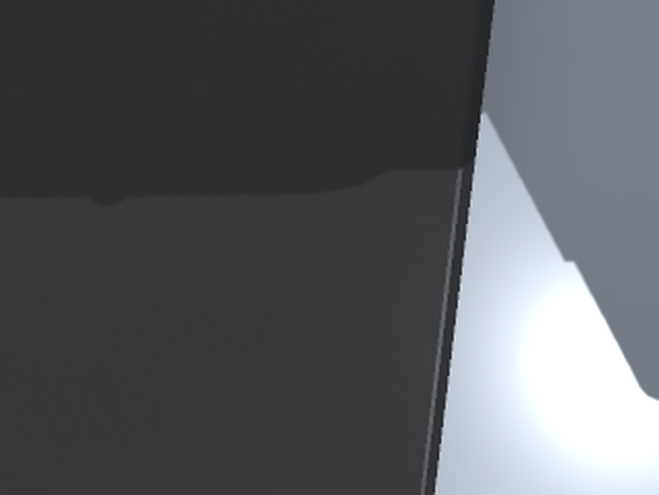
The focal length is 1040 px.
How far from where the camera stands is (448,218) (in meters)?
0.117

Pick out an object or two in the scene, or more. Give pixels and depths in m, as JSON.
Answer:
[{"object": "phone", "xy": [148, 163], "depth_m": 0.115}]

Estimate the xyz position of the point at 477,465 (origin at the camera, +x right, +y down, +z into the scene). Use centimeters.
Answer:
(2.0, 2.9, 13.7)

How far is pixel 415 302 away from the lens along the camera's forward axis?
120 mm

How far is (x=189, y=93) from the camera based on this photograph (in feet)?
0.369

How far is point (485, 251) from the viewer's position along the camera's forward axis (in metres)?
0.127

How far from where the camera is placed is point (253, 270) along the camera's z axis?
0.119 meters

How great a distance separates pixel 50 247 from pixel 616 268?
0.222ft

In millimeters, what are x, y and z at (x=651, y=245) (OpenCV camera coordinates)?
(39, 0, 126)

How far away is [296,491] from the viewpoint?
0.129 metres

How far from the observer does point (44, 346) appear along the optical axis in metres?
0.123

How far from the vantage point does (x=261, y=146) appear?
0.376 feet
